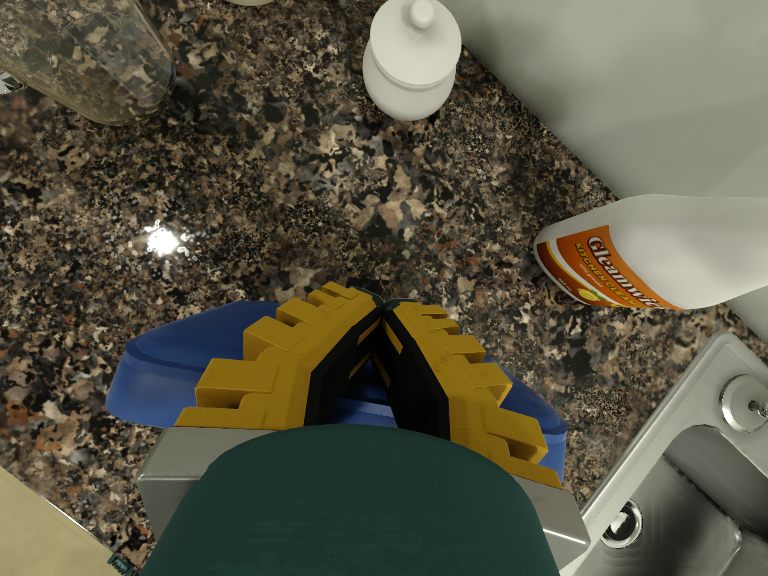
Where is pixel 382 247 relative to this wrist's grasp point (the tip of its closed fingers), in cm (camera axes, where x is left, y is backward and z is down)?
(-0.2, -18.5, -6.3)

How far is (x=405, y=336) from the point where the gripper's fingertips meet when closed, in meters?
0.021

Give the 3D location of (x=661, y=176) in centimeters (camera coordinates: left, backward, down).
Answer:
(-27.3, -28.0, -11.0)

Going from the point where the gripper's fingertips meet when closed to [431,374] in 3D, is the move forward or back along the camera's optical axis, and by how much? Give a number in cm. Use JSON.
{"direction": "back", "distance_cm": 3.2}

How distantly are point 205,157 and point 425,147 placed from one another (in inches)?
8.90

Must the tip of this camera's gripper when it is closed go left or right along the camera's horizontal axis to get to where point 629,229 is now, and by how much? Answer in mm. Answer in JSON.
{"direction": "right", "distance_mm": 180}

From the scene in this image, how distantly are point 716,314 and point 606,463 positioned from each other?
0.724ft

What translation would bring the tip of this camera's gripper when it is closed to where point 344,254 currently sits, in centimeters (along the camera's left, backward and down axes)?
(3.8, -18.1, -5.5)

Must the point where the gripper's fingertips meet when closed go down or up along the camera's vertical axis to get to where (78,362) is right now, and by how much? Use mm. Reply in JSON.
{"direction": "down", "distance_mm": 51}

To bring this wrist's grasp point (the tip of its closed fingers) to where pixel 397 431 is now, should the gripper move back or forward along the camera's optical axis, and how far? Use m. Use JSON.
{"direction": "back", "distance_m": 0.074}

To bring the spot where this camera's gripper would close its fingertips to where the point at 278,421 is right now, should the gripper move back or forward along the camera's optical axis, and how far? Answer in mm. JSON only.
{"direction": "back", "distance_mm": 58}

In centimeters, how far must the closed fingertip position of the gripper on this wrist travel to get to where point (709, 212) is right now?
21.9

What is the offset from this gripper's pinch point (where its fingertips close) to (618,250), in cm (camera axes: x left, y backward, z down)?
(-18.2, -10.1, -4.9)

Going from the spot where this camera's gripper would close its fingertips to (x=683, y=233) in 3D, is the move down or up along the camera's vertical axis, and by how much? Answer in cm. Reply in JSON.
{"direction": "up", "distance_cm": 5.5}

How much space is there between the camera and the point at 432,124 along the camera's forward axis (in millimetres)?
310

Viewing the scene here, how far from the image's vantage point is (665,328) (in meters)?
0.332

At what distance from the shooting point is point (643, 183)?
0.978 ft

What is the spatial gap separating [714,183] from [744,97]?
0.256ft

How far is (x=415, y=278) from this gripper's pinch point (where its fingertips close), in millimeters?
194

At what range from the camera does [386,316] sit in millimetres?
109
